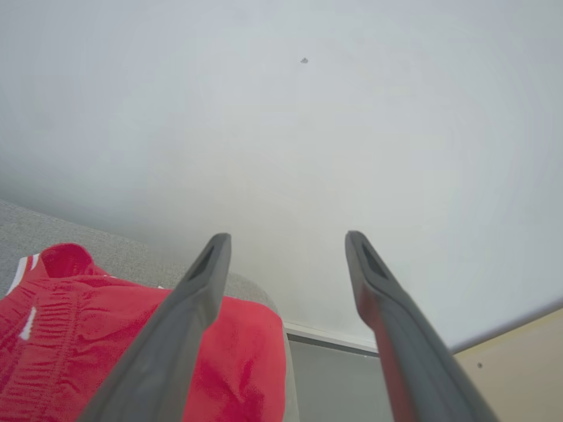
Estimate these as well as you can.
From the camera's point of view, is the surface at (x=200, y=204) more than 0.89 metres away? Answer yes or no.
No.
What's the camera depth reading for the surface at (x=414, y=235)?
0.432 metres.
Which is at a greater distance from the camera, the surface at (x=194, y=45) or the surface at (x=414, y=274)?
The surface at (x=414, y=274).
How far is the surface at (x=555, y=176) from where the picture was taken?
0.381 metres.
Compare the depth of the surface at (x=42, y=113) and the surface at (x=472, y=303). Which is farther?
The surface at (x=472, y=303).
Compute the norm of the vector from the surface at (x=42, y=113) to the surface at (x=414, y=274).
0.558 metres.
